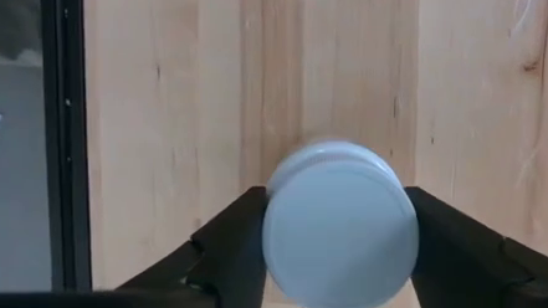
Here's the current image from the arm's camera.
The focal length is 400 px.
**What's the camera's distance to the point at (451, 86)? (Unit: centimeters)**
14.5 cm.

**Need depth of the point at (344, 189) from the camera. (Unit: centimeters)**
8.8 cm.

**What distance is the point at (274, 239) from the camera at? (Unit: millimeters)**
90 mm.

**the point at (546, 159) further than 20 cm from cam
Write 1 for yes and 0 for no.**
0

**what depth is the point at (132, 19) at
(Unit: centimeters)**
17.3 cm.

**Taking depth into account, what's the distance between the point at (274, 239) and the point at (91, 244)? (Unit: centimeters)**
13.0 cm.

